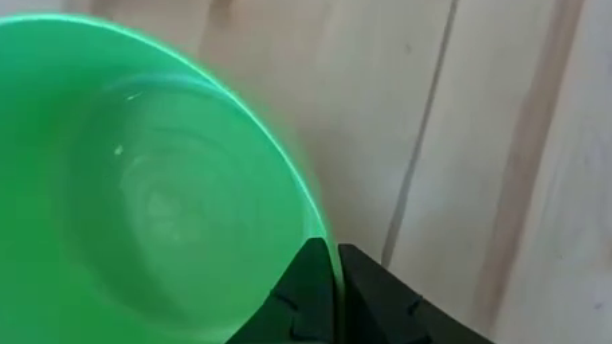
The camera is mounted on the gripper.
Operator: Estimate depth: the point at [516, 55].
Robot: 15.9 cm from the camera.
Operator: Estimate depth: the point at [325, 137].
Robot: 15.7 cm from the camera.
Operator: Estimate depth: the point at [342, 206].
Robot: 15.7 cm from the camera.
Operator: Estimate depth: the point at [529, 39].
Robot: 15.9 cm from the camera.
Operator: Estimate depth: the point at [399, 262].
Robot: 15.6 cm from the camera.
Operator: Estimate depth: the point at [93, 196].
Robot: 14.2 cm from the camera.
